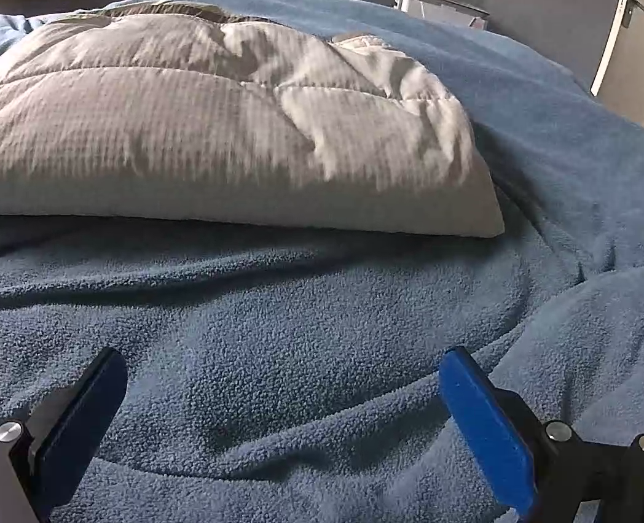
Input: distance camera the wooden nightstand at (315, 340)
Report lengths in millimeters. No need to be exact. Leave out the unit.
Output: No wooden nightstand in view
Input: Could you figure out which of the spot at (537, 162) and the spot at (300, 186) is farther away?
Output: spot at (537, 162)
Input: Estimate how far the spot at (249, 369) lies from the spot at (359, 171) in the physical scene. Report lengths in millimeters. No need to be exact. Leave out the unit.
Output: 135
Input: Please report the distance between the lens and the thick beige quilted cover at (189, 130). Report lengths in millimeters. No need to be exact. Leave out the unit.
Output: 212
